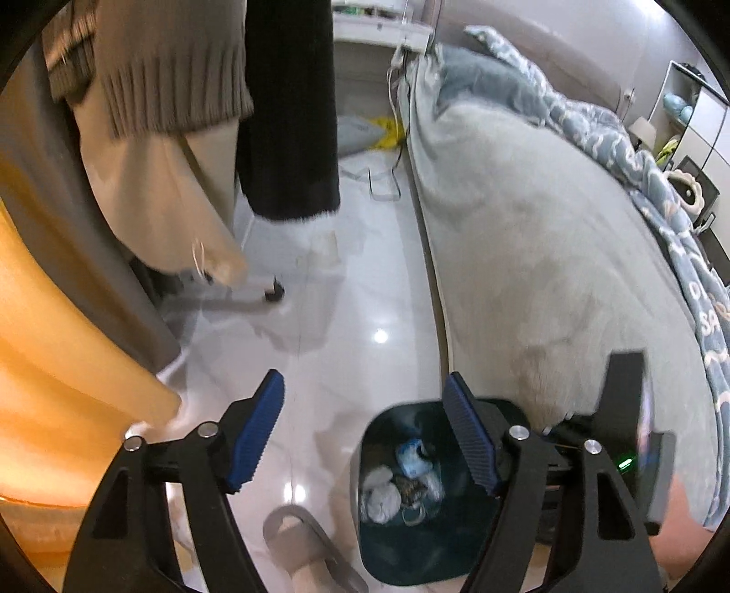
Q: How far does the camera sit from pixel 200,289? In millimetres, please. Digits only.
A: 650
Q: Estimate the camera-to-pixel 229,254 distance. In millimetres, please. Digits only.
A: 334
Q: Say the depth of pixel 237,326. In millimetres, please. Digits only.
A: 615
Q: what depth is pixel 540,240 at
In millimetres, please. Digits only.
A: 330
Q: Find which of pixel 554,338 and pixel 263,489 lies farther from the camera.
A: pixel 263,489
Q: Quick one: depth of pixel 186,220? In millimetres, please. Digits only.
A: 269
